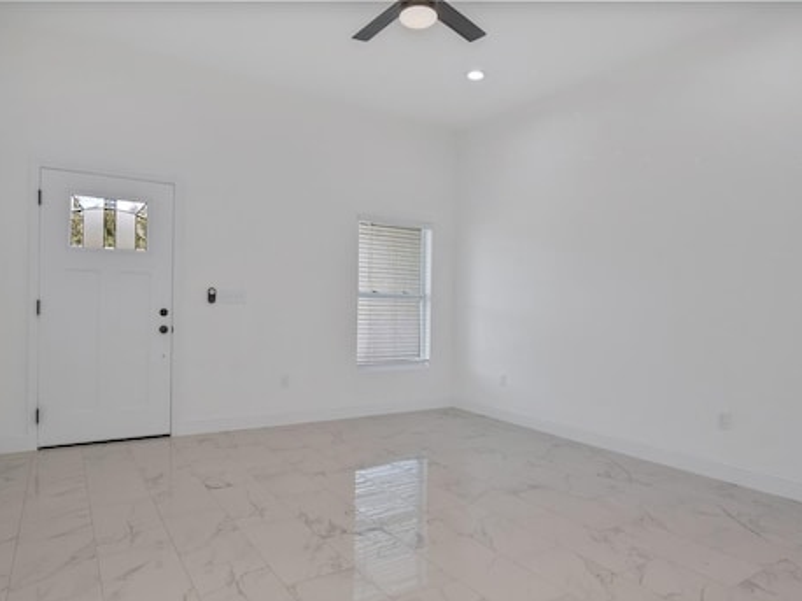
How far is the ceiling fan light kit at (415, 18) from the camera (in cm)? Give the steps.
Edges: (397, 18), (438, 18)
True size ≈ 23.4 cm
Size in the image = 438 - 397 = 41 px
Focal length ≈ 530 px
Depth = focal length * true size / size in the image = 530 * 23.4 / 41 = 302.5 cm
